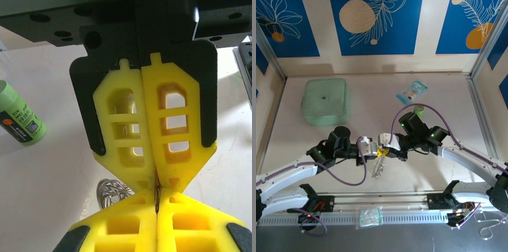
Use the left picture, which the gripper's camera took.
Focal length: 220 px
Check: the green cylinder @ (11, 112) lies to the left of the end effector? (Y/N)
Y
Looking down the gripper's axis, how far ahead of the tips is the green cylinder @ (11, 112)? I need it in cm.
22.7 cm
